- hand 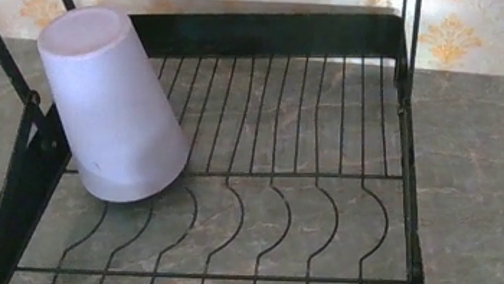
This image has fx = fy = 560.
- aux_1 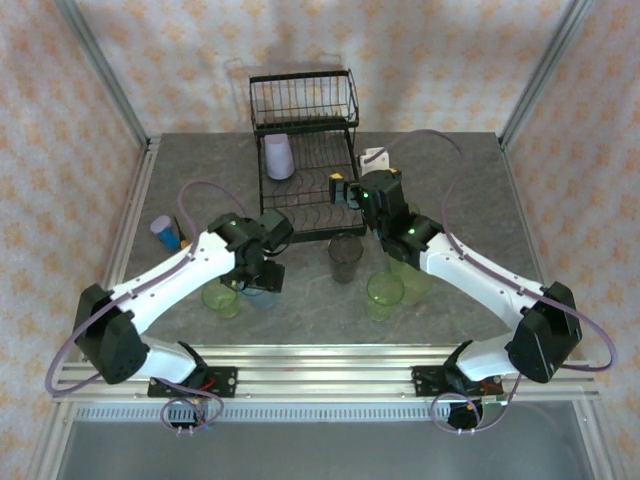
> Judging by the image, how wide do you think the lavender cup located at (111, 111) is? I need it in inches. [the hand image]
2.8 inches.
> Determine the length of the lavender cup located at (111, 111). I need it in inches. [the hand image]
5.8 inches.
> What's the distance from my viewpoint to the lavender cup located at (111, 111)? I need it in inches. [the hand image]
15.2 inches.
